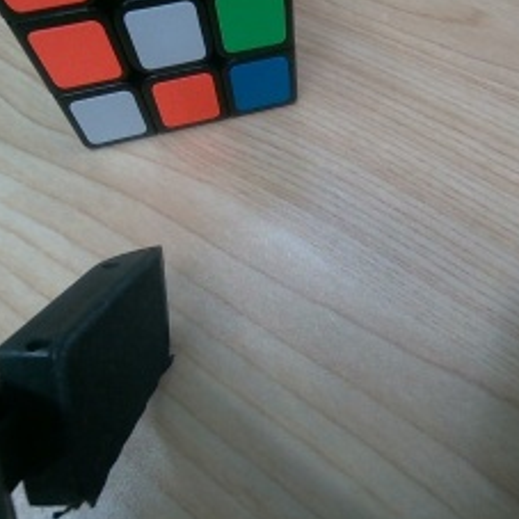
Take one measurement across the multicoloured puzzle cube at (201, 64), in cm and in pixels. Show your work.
Physical span ≈ 5.5 cm
Edges: (35, 64), (293, 64)
Apparent span = 293 - 35 = 258 px
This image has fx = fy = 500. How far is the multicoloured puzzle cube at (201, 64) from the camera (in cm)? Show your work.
Depth = focal length · physical span / apparent span = 500 · 5.5 / 258 = 10.7 cm
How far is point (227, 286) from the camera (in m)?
0.11
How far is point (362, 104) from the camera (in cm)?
13.2
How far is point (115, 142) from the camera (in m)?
0.13
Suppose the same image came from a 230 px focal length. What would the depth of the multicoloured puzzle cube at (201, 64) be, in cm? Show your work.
Depth = focal length · physical span / apparent span = 230 · 5.5 / 258 = 4.9 cm
